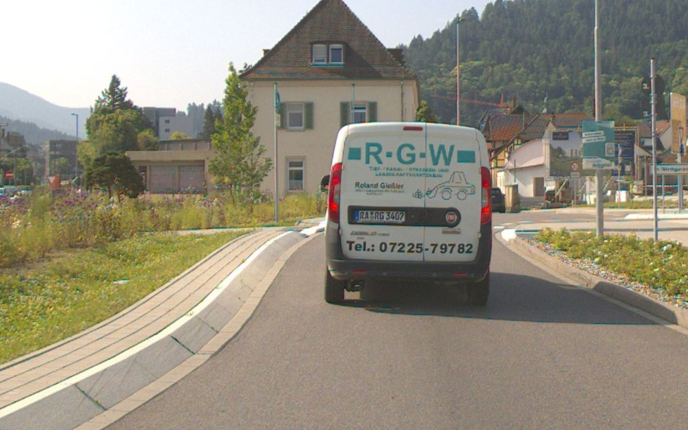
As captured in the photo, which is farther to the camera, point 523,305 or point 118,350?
point 523,305

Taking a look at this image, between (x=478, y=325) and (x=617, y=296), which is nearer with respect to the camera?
(x=478, y=325)

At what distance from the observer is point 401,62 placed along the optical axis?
242 ft

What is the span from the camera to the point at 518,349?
350 inches

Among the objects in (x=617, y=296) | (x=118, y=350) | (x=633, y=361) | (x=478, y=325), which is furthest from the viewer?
(x=617, y=296)

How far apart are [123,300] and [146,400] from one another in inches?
149

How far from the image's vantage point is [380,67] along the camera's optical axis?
2904 inches

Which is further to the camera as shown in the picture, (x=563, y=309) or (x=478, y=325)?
(x=563, y=309)

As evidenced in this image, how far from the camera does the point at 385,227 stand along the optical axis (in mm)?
11002

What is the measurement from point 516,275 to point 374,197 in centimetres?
419

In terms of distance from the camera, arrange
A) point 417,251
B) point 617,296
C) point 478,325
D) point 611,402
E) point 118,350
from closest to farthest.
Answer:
point 611,402 < point 118,350 < point 478,325 < point 417,251 < point 617,296

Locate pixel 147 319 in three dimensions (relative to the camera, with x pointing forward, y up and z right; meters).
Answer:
(9.35, -0.81, -1.60)

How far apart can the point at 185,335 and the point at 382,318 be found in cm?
221

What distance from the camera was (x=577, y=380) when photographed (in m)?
7.75

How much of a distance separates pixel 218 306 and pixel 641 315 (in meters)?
4.12

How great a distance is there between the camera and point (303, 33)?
75.9 meters

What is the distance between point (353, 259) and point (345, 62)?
6407 centimetres

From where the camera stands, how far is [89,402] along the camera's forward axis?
21.7 feet

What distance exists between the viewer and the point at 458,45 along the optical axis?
4862 cm

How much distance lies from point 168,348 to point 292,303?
10.5ft

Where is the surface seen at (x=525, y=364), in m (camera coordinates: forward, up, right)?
(8.16, -1.05, 1.34)

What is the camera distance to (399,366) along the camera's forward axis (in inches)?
322

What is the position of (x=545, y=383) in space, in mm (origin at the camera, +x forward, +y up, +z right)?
(7527, -1090, 1364)
